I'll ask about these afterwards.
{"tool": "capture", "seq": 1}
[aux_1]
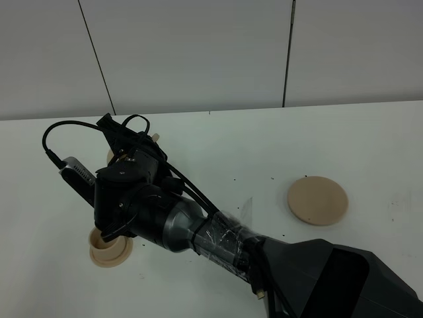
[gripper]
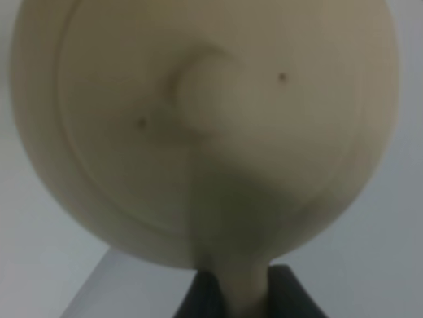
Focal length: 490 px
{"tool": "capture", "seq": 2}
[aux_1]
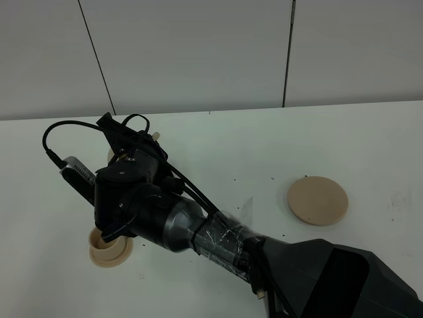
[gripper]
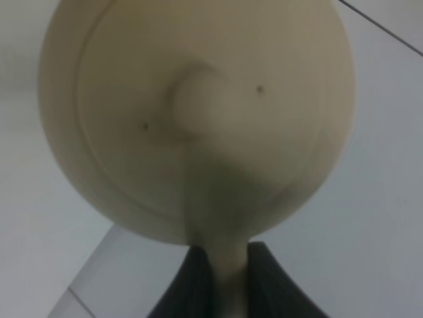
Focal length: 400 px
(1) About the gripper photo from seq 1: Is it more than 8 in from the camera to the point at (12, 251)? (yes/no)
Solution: yes
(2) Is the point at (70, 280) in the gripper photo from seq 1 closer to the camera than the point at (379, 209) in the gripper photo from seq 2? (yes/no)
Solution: no
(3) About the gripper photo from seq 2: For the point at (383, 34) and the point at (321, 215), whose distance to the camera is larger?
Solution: the point at (321, 215)
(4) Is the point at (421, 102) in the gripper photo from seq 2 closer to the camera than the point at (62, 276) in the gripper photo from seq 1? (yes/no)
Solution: yes
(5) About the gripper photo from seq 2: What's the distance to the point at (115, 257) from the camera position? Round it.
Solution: 18 in
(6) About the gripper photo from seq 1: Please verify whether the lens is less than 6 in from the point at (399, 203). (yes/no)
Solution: no
